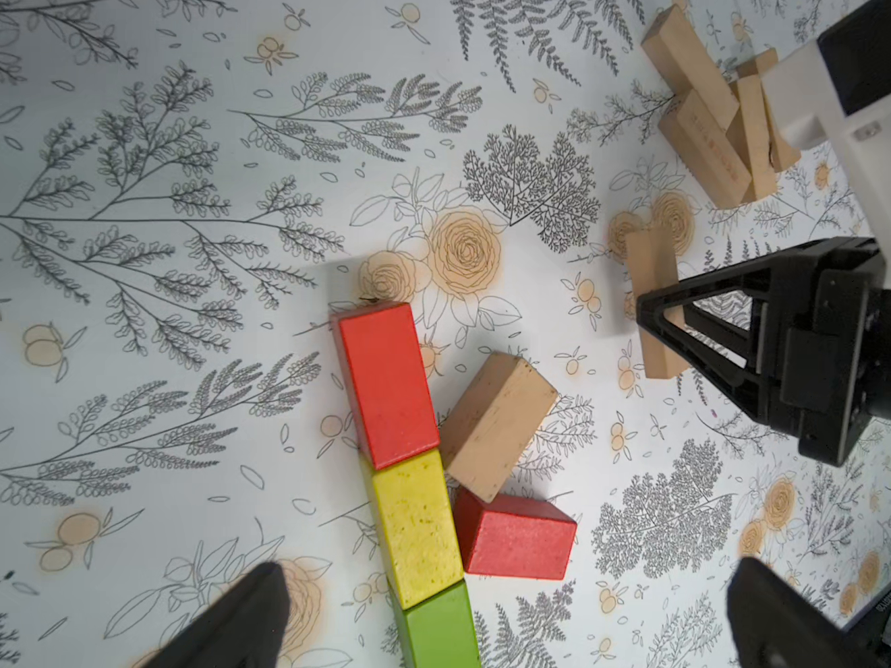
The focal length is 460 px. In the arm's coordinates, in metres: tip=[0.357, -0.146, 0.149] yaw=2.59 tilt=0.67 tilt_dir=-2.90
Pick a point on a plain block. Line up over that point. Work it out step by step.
Plain block: pixel (505, 404)
Where the gripper would land: (378, 455)
Gap right in the image: about 0.059 m
Gap up in the image: about 0.014 m
Image right, in the arm's axes = (cos(yaw), sin(yaw)) = (cos(2.59), sin(2.59)) = (-0.852, 0.524)
Image up, in the arm's axes = (-sin(yaw), cos(yaw)) = (-0.524, -0.852)
Move = gap right * image right + gap up * image up = 0.059 * (-0.852, 0.524) + 0.014 * (-0.524, -0.852) = (-0.058, 0.019) m
Target = tip + move = (0.357, -0.146) + (-0.058, 0.019) = (0.299, -0.127) m
Distance to move = sqrt((-0.058)^2 + 0.019^2) = 0.061 m
Lined up to begin with (within 0.02 m)? 0.061 >= 0.02, so no
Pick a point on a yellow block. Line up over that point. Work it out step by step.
Yellow block: pixel (407, 488)
Where the gripper would land: (378, 455)
Gap right in the image: about 0.012 m
Gap up in the image: about -0.015 m
Image right, in the arm's axes = (cos(yaw), sin(yaw)) = (cos(2.59), sin(2.59)) = (-0.852, 0.524)
Image up, in the arm's axes = (-sin(yaw), cos(yaw)) = (-0.524, -0.852)
Move = gap right * image right + gap up * image up = 0.012 * (-0.852, 0.524) + (-0.015) * (-0.524, -0.852) = (-0.002, 0.019) m
Target = tip + move = (0.357, -0.146) + (-0.002, 0.019) = (0.355, -0.127) m
Distance to move = sqrt((-0.002)^2 + 0.019^2) = 0.019 m
Lined up to begin with (within 0.02 m)? 0.019 < 0.02, so yes
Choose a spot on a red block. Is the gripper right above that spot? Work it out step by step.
Red block: pixel (375, 336)
Where the gripper would land: (378, 455)
Gap right in the image: about -0.002 m
Gap up in the image: about 0.045 m
Image right, in the arm's axes = (cos(yaw), sin(yaw)) = (cos(2.59), sin(2.59)) = (-0.852, 0.524)
Image up, in the arm's axes = (-sin(yaw), cos(yaw)) = (-0.524, -0.852)
Move = gap right * image right + gap up * image up = -0.002 * (-0.852, 0.524) + 0.045 * (-0.524, -0.852) = (-0.022, -0.039) m
Target = tip + move = (0.357, -0.146) + (-0.022, -0.039) = (0.335, -0.185) m
Distance to move = sqrt((-0.022)^2 + (-0.039)^2) = 0.045 m
Lined up (within 0.02 m)? 0.045 >= 0.02, so no
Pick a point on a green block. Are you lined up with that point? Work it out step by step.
Green block: pixel (438, 631)
Where the gripper would land: (378, 455)
Gap right in the image: about 0.026 m
Gap up in the image: about -0.078 m
Image right, in the arm's axes = (cos(yaw), sin(yaw)) = (cos(2.59), sin(2.59)) = (-0.852, 0.524)
Image up, in the arm's axes = (-sin(yaw), cos(yaw)) = (-0.524, -0.852)
Move = gap right * image right + gap up * image up = 0.026 * (-0.852, 0.524) + (-0.078) * (-0.524, -0.852) = (0.019, 0.080) m
Target = tip + move = (0.357, -0.146) + (0.019, 0.080) = (0.376, -0.066) m
Distance to move = sqrt(0.019^2 + 0.080^2) = 0.082 m
Lined up (within 0.02 m)? 0.082 >= 0.02, so no
